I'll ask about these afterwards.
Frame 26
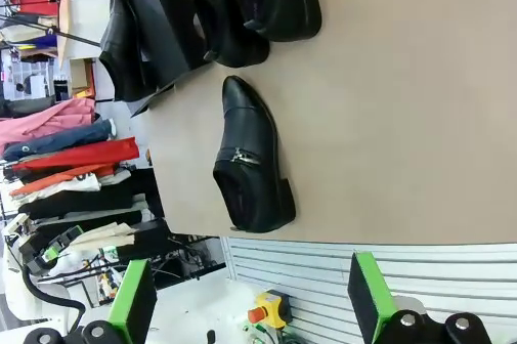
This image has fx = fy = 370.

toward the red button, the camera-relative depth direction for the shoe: farther
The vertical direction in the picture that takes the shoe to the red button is down.
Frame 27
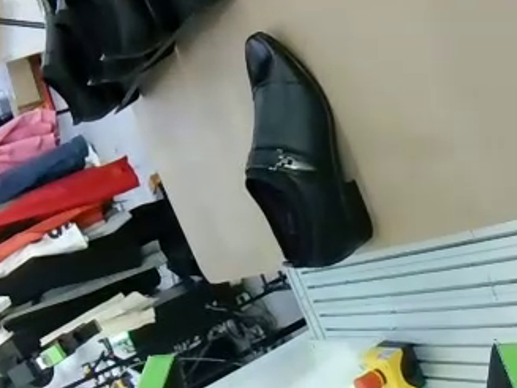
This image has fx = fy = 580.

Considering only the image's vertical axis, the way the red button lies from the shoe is down.
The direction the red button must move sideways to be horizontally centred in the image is left.
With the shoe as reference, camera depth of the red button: farther.
